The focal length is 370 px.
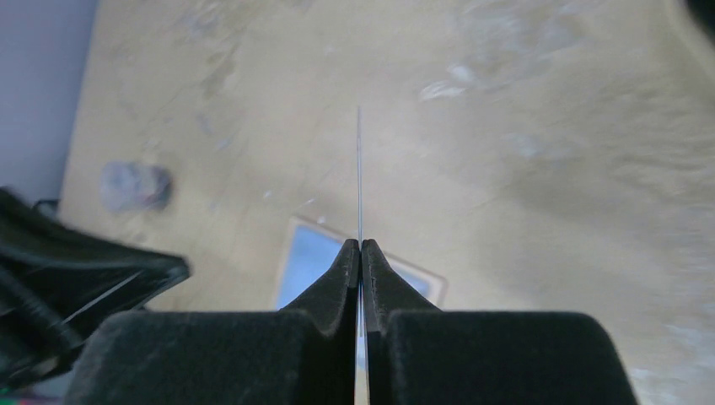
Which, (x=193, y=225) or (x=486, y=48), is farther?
(x=193, y=225)

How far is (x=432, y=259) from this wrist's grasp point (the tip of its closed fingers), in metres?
0.15

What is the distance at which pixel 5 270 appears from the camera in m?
0.20

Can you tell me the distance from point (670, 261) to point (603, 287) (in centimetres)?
3.9

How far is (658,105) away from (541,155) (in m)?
0.07

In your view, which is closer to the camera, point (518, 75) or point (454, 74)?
point (518, 75)

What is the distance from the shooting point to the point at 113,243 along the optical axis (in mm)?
250

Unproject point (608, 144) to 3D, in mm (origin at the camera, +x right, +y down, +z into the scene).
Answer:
(155, -41, 231)

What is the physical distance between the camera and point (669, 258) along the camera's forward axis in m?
0.22

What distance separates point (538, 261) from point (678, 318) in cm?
8.2

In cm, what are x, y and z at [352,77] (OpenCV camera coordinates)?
(-1.1, -11.5, 32.1)

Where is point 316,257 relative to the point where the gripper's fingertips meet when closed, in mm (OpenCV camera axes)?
(-43, 30, 192)

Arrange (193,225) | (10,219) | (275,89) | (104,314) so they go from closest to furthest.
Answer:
(10,219) < (104,314) < (275,89) < (193,225)

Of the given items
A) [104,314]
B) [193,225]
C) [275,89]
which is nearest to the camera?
[104,314]

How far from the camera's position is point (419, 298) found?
0.09 meters

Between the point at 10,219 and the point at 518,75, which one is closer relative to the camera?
the point at 10,219

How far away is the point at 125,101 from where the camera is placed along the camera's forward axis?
0.49m

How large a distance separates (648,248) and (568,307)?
60 millimetres

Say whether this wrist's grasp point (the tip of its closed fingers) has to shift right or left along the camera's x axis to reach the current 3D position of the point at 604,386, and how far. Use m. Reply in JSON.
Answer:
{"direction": "right", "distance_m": 0.021}

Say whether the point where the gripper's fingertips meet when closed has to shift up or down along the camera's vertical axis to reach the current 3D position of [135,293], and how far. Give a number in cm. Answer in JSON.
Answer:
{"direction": "down", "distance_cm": 4.4}

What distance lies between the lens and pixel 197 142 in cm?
42.2

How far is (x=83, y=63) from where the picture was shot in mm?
568

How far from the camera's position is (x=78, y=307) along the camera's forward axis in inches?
9.20

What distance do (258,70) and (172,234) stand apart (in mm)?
228

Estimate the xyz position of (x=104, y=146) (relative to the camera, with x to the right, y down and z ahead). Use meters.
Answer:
(-0.373, -0.090, 0.521)

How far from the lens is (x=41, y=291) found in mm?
217

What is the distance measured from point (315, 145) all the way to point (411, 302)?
0.906ft
